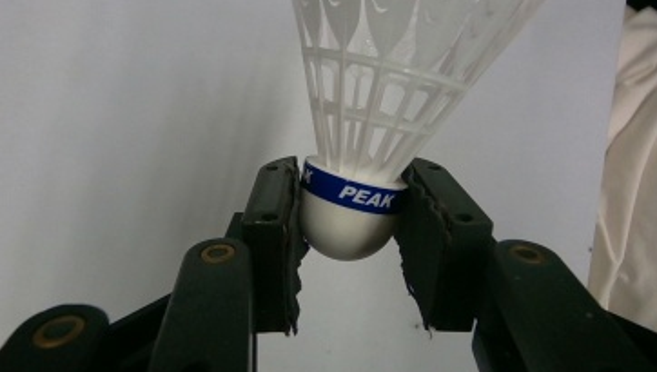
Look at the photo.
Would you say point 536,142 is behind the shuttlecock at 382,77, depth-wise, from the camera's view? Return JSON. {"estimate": true}
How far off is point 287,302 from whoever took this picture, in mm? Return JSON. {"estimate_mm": 81}
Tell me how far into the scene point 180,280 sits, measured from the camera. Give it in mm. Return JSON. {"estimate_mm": 64}
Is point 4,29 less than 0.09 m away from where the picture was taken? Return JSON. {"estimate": false}
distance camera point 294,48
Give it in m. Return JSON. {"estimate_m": 0.224}
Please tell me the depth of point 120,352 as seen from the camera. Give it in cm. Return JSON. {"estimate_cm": 6.2}
